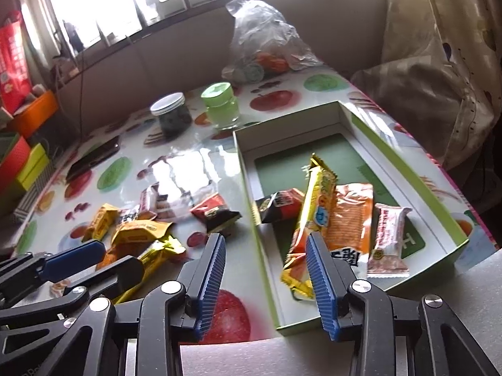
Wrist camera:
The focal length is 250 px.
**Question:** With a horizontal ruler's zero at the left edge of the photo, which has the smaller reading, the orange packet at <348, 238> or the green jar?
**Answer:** the green jar

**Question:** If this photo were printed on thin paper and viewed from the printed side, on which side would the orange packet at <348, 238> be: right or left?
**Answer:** right

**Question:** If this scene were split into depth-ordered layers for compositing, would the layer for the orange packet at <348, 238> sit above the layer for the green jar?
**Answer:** yes

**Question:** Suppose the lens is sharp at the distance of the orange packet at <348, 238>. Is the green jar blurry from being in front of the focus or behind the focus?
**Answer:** behind the focus

